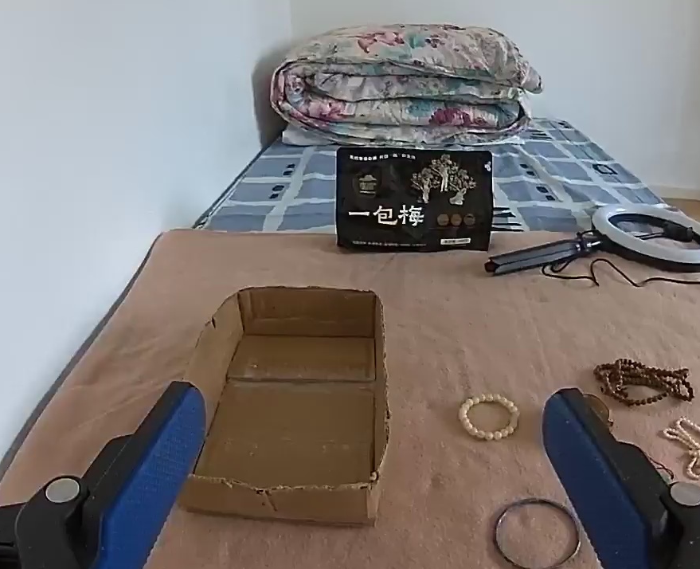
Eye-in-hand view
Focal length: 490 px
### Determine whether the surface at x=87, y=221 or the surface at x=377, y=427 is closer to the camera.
The surface at x=377, y=427.

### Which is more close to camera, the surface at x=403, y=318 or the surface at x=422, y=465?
The surface at x=422, y=465.

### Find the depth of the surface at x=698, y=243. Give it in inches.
28.4 in.

